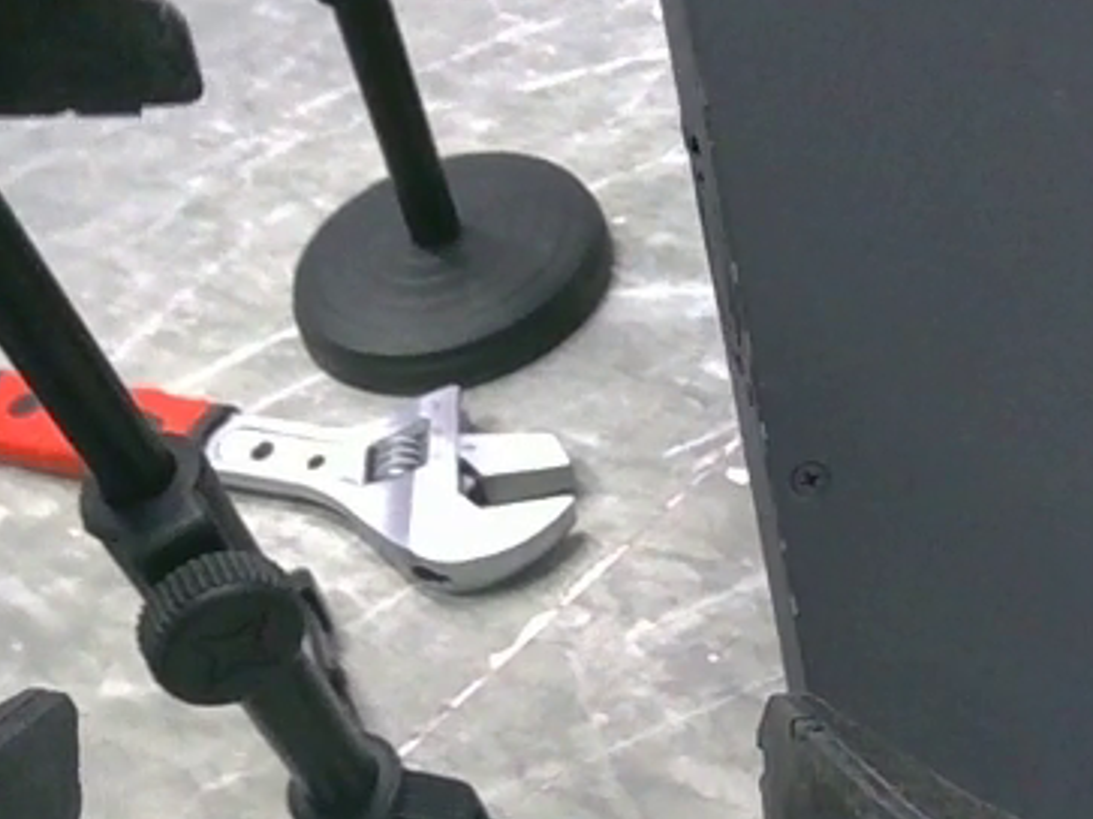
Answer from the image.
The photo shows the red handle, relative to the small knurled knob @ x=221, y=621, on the left.
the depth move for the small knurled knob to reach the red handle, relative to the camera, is farther
